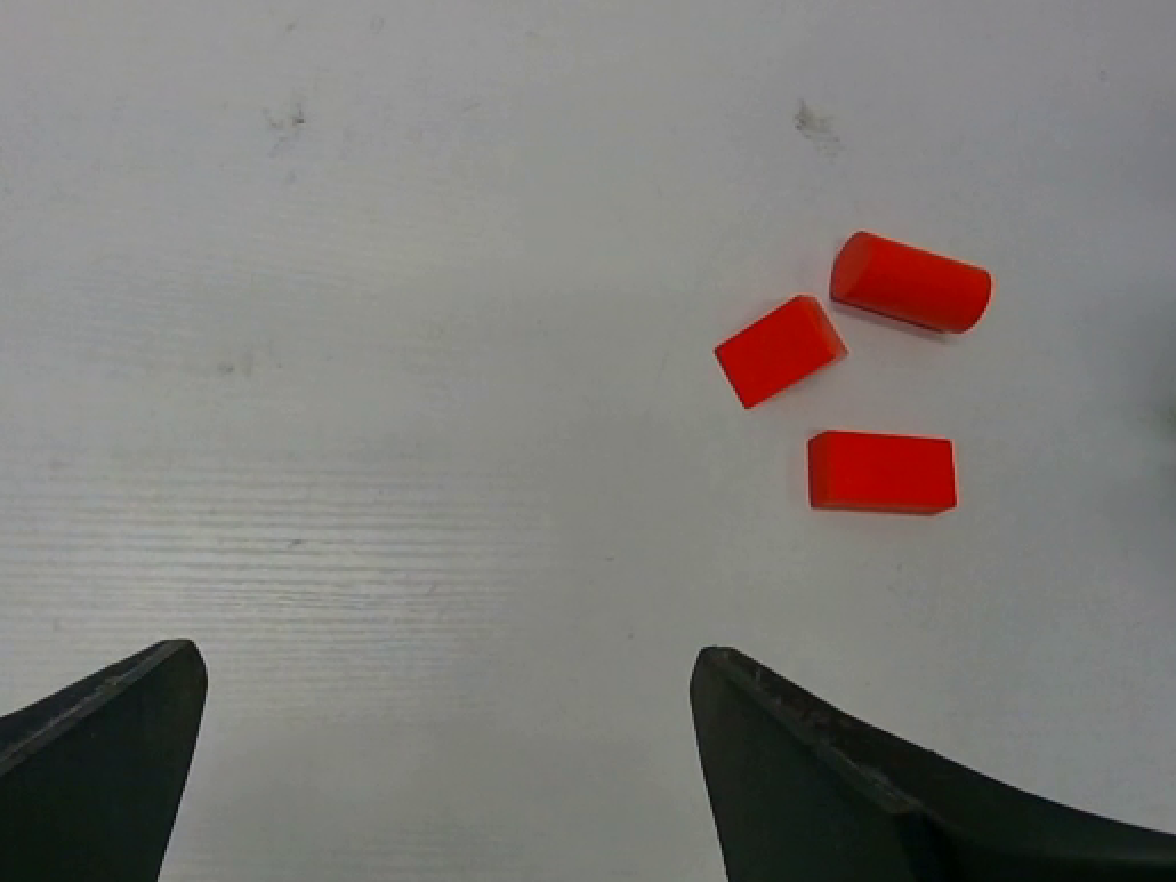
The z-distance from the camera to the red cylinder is 31.1 centimetres.
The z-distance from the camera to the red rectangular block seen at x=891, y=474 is 30.9 centimetres.
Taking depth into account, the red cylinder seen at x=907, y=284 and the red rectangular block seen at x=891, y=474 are 6.7 centimetres apart.
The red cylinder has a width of 2.3 centimetres.
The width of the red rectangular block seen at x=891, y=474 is 2.7 centimetres.
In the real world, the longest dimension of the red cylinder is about 5.5 centimetres.
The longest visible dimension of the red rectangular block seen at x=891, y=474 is 5.3 centimetres.
